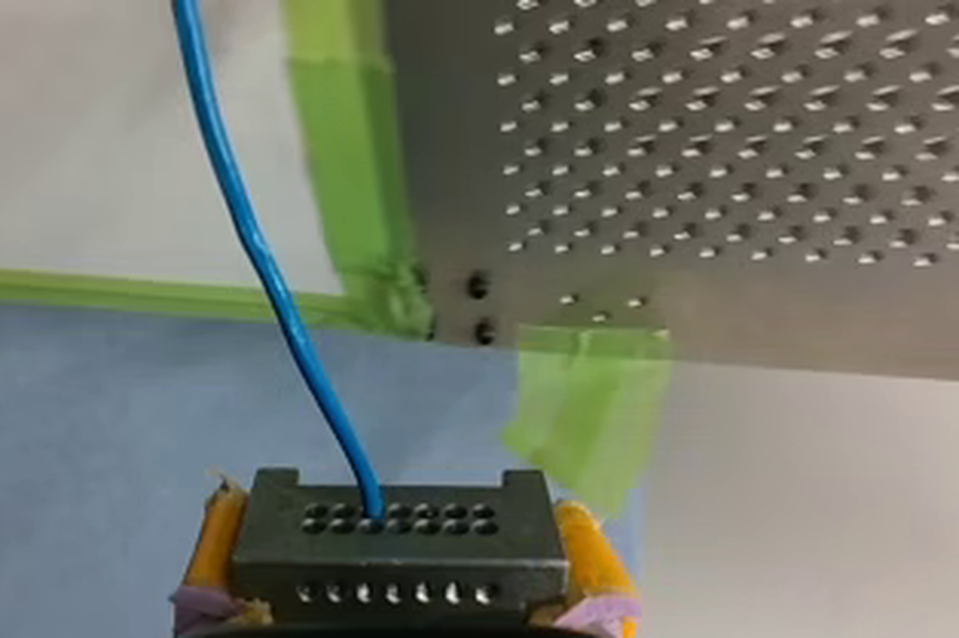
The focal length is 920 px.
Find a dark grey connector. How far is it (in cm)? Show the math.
Position in the image: (386, 535)
Endpoints: (233, 544), (563, 544)
Apparent span = 563 − 233 = 330 px
Physical span ≈ 4.1 cm
Distance = focal length × physical span / apparent span = 920 × 4.1 / 330 = 11.4 cm
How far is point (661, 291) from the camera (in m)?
0.41
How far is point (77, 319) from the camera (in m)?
0.60
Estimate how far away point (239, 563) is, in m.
0.11
